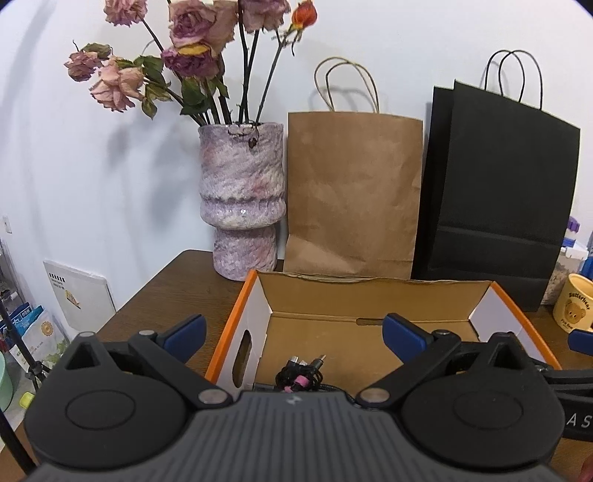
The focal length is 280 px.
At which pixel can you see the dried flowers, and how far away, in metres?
(178,59), 0.229 metres

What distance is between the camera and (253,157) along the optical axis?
0.35m

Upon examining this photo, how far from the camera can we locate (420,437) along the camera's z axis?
0.04m

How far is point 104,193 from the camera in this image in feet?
1.86

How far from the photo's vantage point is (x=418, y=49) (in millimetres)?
334

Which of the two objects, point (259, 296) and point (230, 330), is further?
point (259, 296)

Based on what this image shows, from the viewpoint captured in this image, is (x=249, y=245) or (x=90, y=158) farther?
(x=90, y=158)

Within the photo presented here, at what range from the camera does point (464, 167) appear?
306 millimetres

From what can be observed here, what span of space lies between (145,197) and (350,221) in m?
0.45

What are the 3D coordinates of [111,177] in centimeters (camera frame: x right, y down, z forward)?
(-44.3, -17.0, 54.4)

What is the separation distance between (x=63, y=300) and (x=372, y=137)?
1184mm

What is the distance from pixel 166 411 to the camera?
4.9cm

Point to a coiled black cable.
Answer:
(302, 376)

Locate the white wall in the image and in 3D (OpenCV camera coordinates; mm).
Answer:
[407, 44], at (184, -331, 334)

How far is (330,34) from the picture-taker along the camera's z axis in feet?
1.16

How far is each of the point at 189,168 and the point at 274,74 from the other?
0.787ft

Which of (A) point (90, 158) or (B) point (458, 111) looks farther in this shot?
(A) point (90, 158)

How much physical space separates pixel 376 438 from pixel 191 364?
0.937 ft

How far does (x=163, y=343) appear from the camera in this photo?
94 mm

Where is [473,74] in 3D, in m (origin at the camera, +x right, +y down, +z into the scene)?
(0.302, -0.293, 0.327)

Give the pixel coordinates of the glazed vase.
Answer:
[243,200]
